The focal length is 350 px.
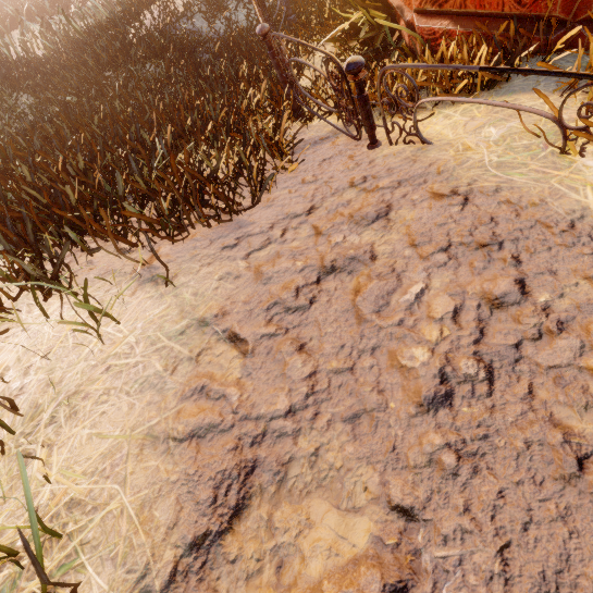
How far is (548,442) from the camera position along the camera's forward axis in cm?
98

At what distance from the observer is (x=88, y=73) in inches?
293

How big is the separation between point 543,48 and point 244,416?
3.88m

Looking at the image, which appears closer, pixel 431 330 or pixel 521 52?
pixel 431 330

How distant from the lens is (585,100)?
2.32 meters

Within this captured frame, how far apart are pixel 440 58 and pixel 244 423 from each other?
4.14 m

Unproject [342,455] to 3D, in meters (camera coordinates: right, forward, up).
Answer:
(0.16, 1.17, -0.53)

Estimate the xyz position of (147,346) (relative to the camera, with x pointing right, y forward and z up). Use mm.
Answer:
(-743, 1803, -248)

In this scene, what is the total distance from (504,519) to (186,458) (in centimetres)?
104

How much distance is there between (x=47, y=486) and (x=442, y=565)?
140 cm

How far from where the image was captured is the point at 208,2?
25.8 feet

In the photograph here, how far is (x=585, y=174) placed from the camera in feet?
5.63

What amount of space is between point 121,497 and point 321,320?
3.30 feet

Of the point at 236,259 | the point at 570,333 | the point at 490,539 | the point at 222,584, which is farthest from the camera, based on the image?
the point at 236,259

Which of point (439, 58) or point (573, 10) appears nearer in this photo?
point (573, 10)

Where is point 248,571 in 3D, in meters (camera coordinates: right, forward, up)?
(-0.13, 1.05, -0.80)

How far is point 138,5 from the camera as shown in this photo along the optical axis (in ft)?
28.6

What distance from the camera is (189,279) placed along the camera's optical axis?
84.8 inches

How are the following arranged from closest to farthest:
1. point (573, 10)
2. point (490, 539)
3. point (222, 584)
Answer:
point (490, 539) → point (222, 584) → point (573, 10)

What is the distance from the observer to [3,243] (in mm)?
2054

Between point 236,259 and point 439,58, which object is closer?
point 236,259

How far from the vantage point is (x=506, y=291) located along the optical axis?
52.6 inches

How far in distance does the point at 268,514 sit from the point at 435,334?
2.80 ft
